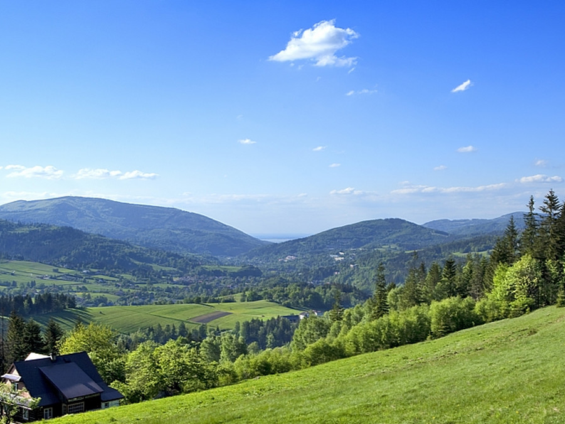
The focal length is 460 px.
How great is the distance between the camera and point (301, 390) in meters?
38.6

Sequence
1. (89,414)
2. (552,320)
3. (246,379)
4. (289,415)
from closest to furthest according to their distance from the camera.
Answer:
(289,415) → (89,414) → (552,320) → (246,379)

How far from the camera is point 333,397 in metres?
32.0

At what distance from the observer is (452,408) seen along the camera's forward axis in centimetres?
2388

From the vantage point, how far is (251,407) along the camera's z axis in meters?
32.2

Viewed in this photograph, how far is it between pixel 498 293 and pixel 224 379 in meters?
47.6

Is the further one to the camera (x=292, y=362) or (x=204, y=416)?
(x=292, y=362)

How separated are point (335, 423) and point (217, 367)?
3976 centimetres

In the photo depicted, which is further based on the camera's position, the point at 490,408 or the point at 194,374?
the point at 194,374

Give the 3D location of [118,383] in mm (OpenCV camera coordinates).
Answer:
(-21480, 22463, 59045)

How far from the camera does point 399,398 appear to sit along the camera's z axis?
28.1m

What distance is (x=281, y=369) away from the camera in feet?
223

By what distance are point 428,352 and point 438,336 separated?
22.5m

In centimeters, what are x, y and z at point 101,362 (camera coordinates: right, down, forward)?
(-2709, 2249, 6736)

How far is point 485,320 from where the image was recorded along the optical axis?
249 feet

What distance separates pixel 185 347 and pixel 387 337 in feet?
106

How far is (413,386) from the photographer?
31.2 m

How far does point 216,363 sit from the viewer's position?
63133 mm

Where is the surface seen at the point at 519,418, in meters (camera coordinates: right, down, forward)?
(10.24, 8.94, 20.56)

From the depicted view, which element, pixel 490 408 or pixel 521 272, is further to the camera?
pixel 521 272

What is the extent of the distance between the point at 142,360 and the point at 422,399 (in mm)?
40803

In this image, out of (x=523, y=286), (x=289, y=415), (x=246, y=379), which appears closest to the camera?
(x=289, y=415)

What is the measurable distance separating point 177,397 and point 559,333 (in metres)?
36.1
